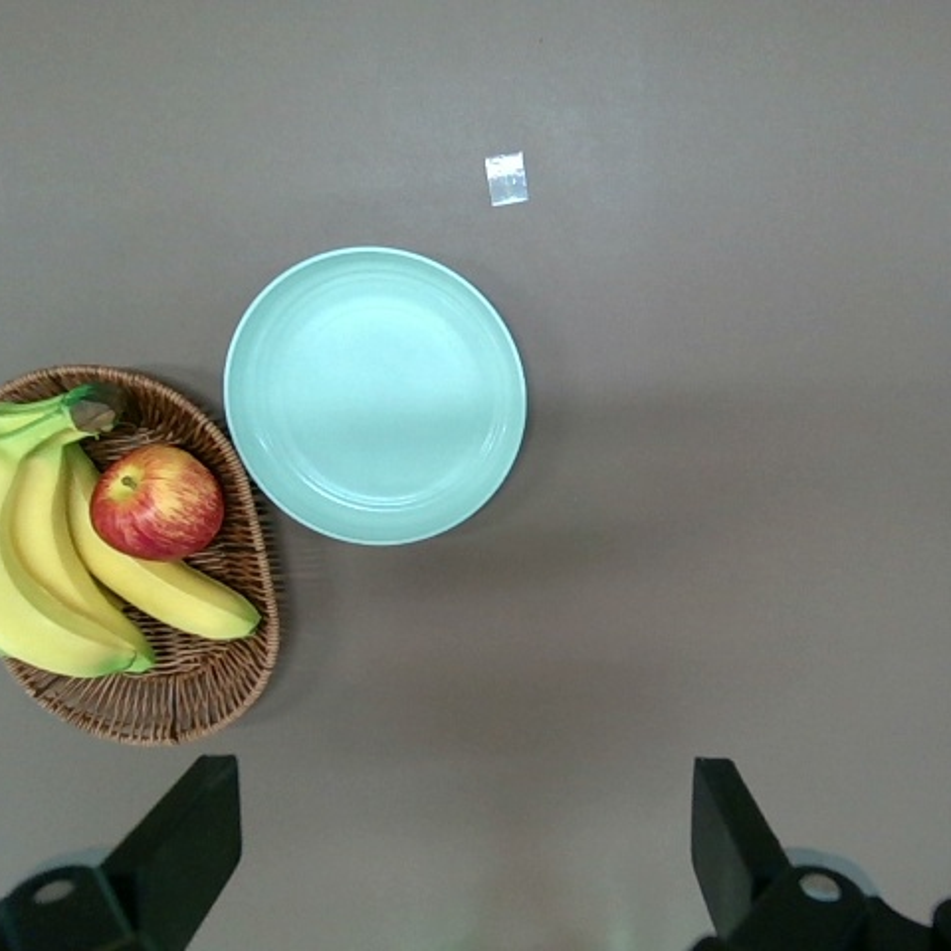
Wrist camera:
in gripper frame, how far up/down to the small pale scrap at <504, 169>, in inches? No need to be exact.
9 inches up.
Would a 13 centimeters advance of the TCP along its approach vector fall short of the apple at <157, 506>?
Yes.
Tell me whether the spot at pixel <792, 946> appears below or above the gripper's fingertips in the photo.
Below.
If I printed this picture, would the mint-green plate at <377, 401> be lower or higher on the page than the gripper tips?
Higher.
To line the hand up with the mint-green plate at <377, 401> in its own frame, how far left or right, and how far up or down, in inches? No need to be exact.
3 inches to the left, 3 inches up.
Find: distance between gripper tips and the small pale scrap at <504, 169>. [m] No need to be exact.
Approximately 0.42 meters.
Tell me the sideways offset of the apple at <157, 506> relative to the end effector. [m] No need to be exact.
0.22 meters to the left.
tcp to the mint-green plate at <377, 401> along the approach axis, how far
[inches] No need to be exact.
Approximately 15 inches.
